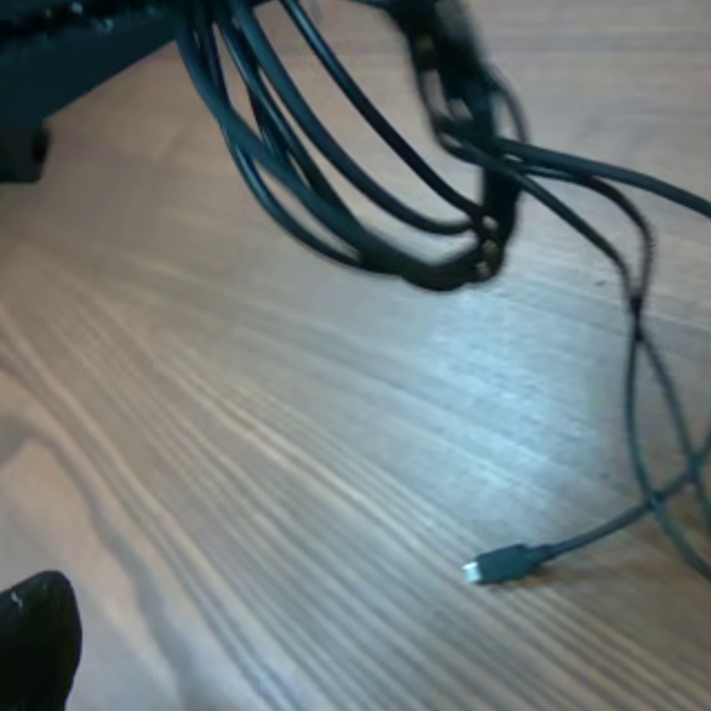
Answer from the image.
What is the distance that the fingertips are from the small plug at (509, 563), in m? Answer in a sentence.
The distance from the fingertips to the small plug at (509, 563) is 0.207 m.

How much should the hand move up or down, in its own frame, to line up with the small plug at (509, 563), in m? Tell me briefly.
It's 0.130 m down in the gripper's frame.

